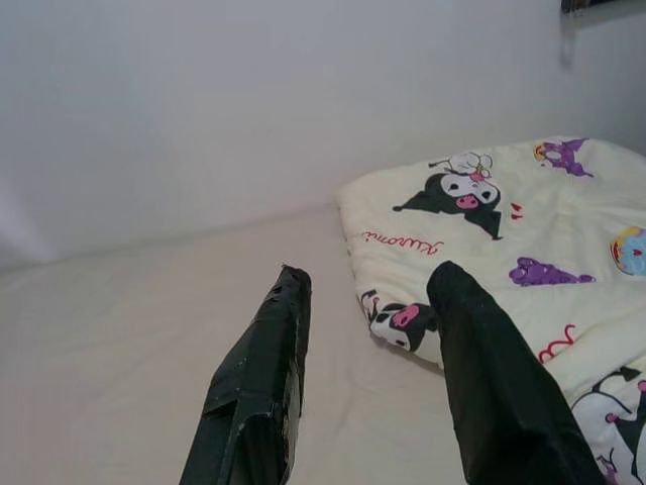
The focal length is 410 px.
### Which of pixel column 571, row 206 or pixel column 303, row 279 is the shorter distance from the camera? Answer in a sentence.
Of pixel column 303, row 279 and pixel column 571, row 206, the one nearer the lens is pixel column 303, row 279.

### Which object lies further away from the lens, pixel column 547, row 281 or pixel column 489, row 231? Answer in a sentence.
Given pixel column 547, row 281 and pixel column 489, row 231, the farther one from the lens is pixel column 489, row 231.

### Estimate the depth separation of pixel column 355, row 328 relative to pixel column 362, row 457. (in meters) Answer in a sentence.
Pixel column 355, row 328 is more remote from the camera than pixel column 362, row 457 by 0.166 m.

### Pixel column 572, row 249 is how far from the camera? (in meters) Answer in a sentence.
From the viewpoint of this photo, pixel column 572, row 249 is 0.659 m away.

